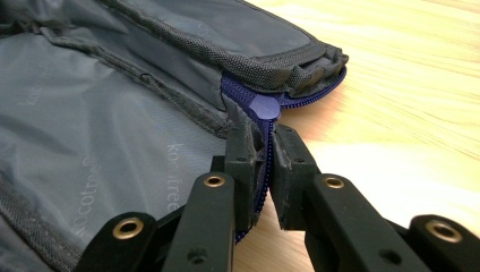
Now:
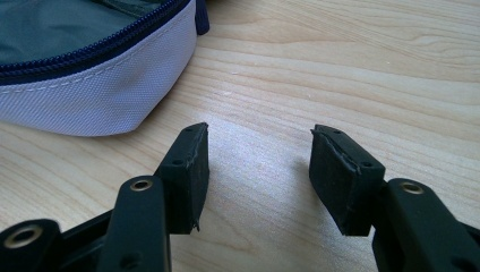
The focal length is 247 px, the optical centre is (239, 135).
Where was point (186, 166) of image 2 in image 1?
on the gripper
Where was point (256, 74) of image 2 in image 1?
hidden
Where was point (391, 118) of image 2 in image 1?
out of view
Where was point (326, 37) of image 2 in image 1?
[396, 137]
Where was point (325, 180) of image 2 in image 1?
on the gripper
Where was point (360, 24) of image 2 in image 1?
[433, 119]
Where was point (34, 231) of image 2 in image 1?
on the gripper
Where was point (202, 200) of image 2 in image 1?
on the gripper
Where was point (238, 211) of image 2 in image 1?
out of view
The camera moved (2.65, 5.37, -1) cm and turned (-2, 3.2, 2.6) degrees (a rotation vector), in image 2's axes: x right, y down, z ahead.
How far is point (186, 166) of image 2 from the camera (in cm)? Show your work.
In image 1: it moves with the camera, so can't triangulate
Depth: about 6.7 cm
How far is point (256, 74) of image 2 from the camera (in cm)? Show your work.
In image 1: hidden, so can't triangulate
Depth: about 13.9 cm
